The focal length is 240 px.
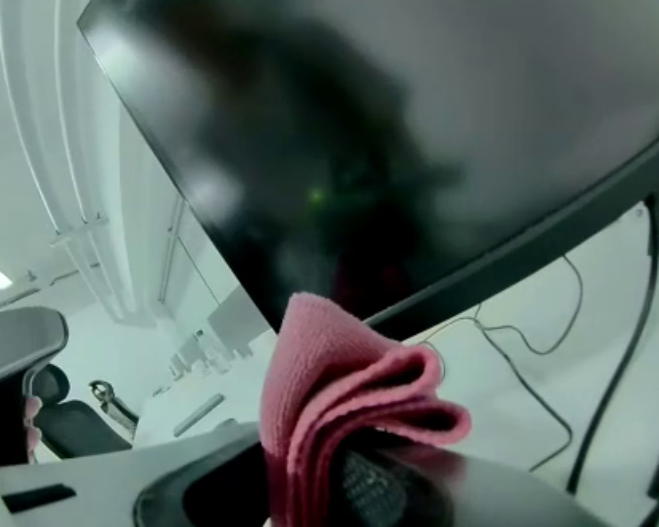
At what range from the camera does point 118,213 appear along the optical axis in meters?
1.37

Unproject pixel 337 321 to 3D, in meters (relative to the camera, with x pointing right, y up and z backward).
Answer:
(0.003, -0.022, -0.092)

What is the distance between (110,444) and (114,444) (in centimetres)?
1.8

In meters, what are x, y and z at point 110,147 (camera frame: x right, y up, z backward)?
(-1.148, 0.694, -0.970)

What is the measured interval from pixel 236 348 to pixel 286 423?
109.1 centimetres

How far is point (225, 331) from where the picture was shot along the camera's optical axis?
3.326ft

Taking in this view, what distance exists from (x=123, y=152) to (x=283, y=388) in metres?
1.52

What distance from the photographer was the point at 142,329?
10.152 feet

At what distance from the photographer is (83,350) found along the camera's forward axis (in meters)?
2.35

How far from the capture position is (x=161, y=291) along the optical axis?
268.9cm

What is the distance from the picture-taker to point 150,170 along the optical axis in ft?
3.41

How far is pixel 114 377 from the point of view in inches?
95.41

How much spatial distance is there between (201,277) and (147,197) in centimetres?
73.4

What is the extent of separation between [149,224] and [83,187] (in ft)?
1.71

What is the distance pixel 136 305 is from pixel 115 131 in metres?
3.09

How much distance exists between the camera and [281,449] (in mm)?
71

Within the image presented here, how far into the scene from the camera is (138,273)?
2.21 m

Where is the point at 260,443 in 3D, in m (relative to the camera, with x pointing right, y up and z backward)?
(-0.024, -0.067, -0.072)
